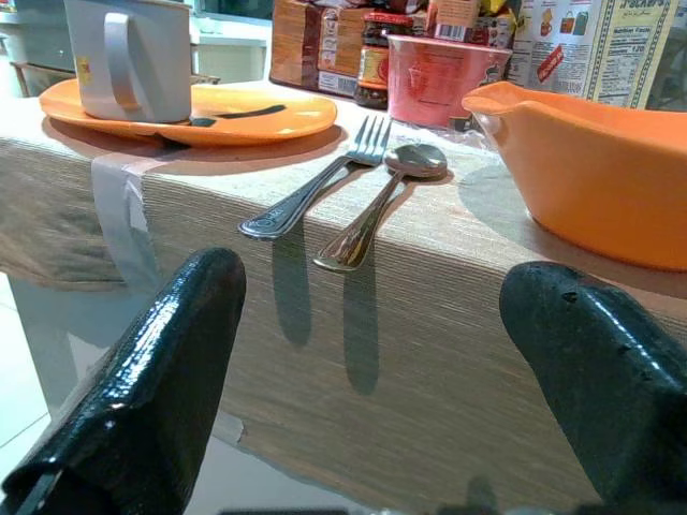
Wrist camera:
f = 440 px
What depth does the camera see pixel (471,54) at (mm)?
Roughly 420 millimetres from the viewpoint.
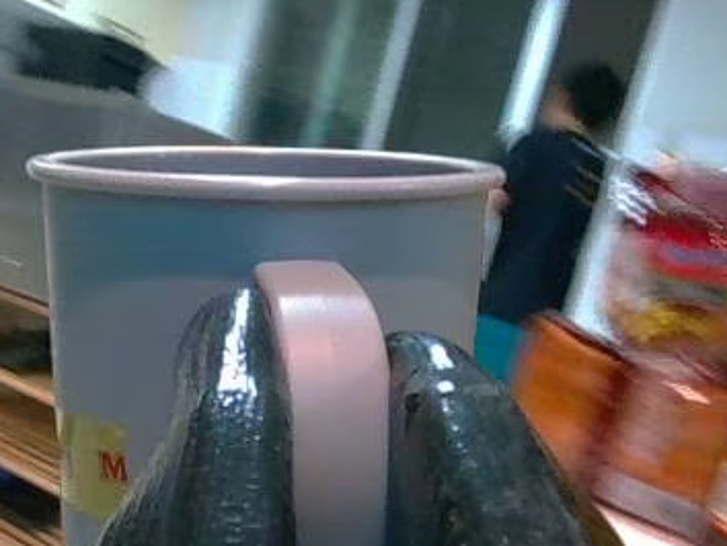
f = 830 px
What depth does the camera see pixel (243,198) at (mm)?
Roughly 114 millimetres from the viewpoint.
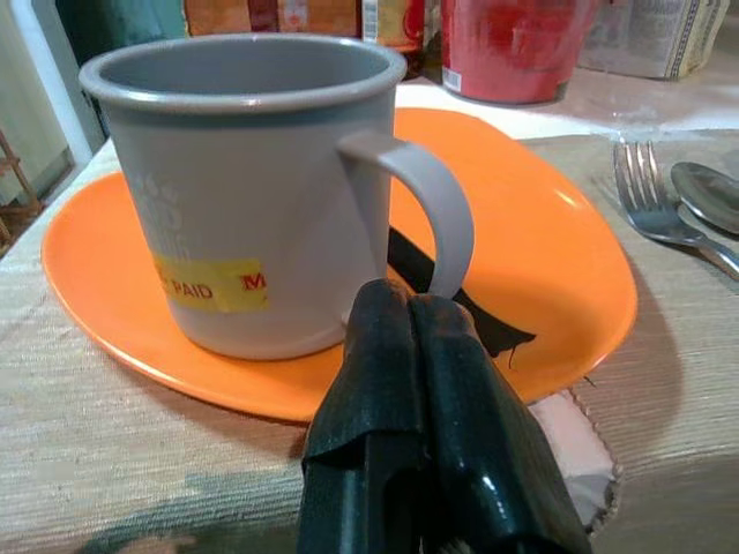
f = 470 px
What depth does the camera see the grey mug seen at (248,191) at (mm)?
Roughly 116 millimetres from the viewpoint.
